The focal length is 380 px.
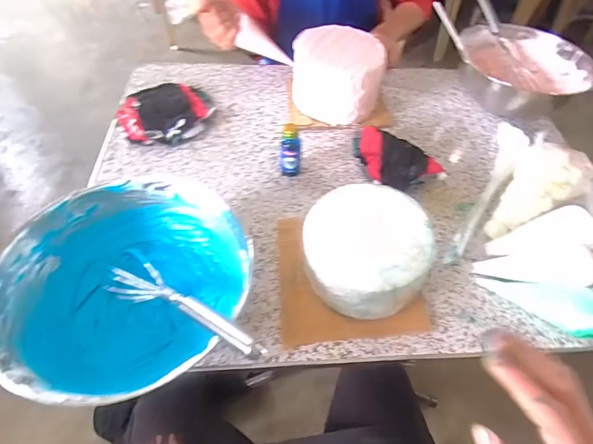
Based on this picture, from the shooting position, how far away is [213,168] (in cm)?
59.4

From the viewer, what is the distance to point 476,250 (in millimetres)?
505

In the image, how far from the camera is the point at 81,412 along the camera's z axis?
953 millimetres

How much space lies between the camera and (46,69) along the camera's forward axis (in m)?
1.96

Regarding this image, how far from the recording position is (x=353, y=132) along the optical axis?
2.127 ft

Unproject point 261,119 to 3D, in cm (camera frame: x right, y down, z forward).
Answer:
(-6.0, -18.0, 66.4)

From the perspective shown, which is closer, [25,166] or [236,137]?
[236,137]

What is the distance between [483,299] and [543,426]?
0.27 metres

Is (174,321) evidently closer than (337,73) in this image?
Yes

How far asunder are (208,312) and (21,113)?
1866mm

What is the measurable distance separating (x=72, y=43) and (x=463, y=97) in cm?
199.4

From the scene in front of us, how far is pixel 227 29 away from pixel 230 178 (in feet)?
0.95

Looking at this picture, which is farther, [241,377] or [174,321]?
[241,377]

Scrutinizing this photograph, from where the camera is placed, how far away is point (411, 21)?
3.009ft

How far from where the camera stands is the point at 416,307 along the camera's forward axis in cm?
45.4

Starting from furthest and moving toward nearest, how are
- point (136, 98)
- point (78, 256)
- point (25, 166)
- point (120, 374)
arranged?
point (25, 166) > point (136, 98) > point (78, 256) > point (120, 374)

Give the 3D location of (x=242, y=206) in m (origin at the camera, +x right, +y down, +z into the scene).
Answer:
(-0.078, -0.022, 0.550)

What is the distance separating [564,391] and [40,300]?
1.542ft

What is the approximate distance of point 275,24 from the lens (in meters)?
0.88

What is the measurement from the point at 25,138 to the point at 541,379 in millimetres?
1915

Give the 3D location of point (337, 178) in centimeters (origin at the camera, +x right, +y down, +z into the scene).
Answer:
(6.5, -6.8, 58.7)

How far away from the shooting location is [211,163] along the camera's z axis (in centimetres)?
60.0

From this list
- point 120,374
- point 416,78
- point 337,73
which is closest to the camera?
point 120,374
